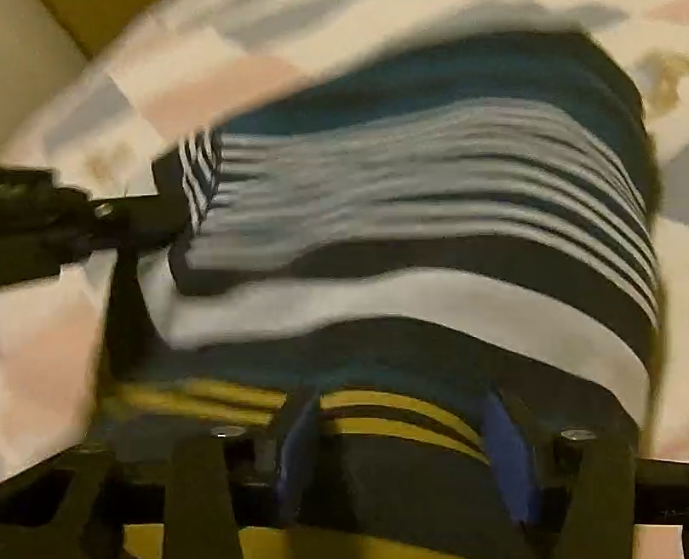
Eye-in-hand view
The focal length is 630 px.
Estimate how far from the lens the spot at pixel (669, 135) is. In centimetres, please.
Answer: 24.4
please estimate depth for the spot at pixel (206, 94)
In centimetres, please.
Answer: 57.5
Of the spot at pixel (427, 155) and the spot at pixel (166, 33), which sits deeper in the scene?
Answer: spot at pixel (166, 33)
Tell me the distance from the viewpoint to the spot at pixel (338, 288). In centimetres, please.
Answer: 20.4
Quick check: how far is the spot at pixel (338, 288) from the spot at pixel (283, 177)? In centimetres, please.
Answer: 8.1
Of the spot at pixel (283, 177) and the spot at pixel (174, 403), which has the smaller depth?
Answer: spot at pixel (174, 403)
